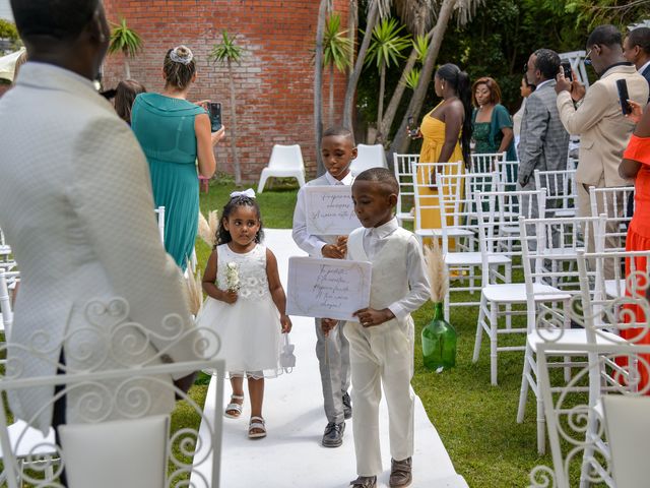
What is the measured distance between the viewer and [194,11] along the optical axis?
16.6m

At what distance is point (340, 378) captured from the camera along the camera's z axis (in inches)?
179

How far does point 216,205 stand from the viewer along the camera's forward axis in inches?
552

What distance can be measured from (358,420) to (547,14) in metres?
13.8

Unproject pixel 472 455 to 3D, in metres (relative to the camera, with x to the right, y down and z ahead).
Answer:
(0.77, 1.10, 4.54)

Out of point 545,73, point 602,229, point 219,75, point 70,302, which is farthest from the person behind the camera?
point 219,75

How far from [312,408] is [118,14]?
13243 millimetres

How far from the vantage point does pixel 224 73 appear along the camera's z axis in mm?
16906

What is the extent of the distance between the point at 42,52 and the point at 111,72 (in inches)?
615

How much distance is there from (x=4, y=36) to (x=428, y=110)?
8.65m

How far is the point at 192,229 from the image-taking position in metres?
5.70

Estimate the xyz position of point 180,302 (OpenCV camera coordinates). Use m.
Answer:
(-0.37, 0.15, 2.21)

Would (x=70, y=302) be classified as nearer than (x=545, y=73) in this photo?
Yes

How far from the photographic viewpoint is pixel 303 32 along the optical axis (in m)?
17.1

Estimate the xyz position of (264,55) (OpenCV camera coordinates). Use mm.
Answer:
(-1172, -3654, 16938)

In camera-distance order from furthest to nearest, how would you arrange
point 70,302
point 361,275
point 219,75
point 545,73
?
point 219,75, point 545,73, point 361,275, point 70,302

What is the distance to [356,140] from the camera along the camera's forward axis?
19.3 m

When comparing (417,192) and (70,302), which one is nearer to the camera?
(70,302)

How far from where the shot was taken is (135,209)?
2.09 m

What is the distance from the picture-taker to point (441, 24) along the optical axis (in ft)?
47.7

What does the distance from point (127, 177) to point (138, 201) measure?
65 millimetres

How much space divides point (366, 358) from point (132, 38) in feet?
44.5
